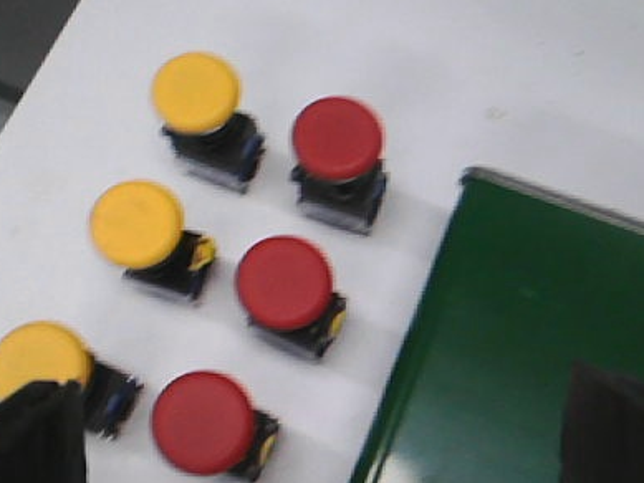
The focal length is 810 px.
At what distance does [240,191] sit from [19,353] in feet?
0.44

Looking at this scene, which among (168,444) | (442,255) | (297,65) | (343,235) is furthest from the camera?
(297,65)

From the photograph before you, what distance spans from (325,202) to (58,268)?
0.14m

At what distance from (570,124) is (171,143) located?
195 millimetres

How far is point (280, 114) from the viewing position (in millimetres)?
415

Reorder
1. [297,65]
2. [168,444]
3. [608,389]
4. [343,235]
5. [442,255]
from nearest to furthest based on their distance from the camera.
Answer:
[608,389], [168,444], [442,255], [343,235], [297,65]

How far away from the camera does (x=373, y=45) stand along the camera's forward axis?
0.43 m

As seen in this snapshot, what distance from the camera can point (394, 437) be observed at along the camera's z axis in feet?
0.96

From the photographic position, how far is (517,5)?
1.403 feet

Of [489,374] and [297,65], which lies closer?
[489,374]

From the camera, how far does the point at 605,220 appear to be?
0.31m

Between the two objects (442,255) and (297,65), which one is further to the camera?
(297,65)

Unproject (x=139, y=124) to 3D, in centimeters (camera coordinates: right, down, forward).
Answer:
(-9.4, -6.0, 41.9)

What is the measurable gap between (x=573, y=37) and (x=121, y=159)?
0.24 metres

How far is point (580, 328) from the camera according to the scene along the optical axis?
11.83 inches

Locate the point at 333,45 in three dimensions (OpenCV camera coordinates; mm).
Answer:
(6, -103, 427)

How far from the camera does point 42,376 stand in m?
0.30

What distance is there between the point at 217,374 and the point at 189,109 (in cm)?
11.1

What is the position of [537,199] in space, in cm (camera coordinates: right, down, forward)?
(8.4, -1.6, 31.7)

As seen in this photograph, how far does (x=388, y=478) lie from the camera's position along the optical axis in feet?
0.94

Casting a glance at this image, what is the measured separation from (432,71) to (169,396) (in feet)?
0.72

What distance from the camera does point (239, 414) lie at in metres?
0.29
